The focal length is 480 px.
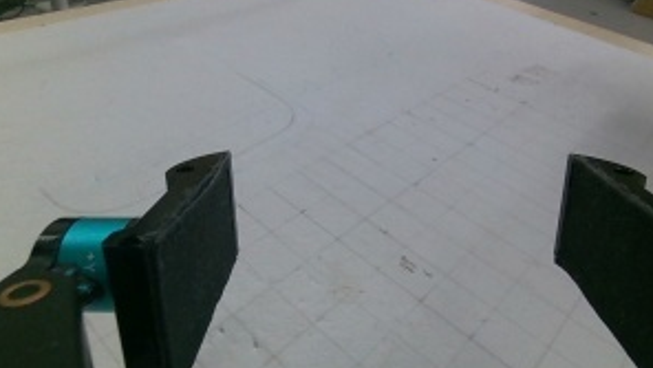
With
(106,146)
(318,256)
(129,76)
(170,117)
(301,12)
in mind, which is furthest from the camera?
(301,12)

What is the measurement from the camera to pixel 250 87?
326 mm

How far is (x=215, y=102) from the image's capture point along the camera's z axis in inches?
12.06

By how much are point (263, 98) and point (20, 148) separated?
0.452 feet

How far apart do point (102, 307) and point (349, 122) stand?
0.24 meters

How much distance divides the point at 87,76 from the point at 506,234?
278mm

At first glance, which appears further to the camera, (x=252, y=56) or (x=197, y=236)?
(x=252, y=56)

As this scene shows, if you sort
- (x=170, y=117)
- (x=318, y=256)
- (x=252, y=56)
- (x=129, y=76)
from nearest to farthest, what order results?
(x=318, y=256), (x=170, y=117), (x=129, y=76), (x=252, y=56)

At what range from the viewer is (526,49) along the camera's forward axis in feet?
1.37

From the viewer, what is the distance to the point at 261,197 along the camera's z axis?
242mm

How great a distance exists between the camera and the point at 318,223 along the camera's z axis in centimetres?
23.0

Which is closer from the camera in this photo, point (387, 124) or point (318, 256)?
point (318, 256)

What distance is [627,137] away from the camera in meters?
0.31

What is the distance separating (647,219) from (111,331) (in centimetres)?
17.4

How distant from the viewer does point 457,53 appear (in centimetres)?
39.6

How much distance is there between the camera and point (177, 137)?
0.900 feet

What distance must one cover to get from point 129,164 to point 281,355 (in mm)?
137

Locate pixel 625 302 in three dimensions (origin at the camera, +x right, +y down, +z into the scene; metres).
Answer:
(0.050, 0.020, 0.079)

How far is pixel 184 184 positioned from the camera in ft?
0.28

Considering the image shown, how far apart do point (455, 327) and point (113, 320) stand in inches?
5.14

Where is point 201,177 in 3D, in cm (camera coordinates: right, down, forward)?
(-2.3, -0.1, 9.0)

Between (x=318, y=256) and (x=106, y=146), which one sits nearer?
(x=318, y=256)

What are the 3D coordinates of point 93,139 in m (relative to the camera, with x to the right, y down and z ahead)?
(-0.127, -0.025, 0.267)
